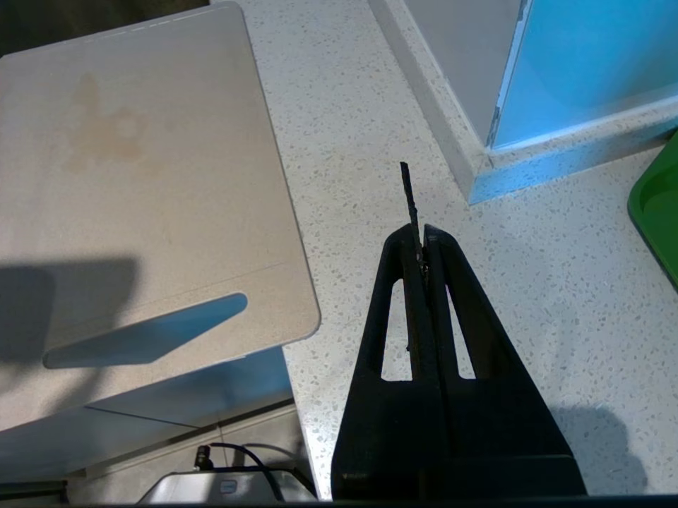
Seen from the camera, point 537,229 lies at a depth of 349 millimetres.
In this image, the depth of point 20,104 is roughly 454 millimetres.
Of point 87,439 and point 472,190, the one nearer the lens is point 472,190.
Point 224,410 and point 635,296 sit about 783 millimetres from each other.
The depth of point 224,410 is 902 millimetres.
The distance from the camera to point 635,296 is 316 millimetres.
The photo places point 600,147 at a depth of 344 millimetres.
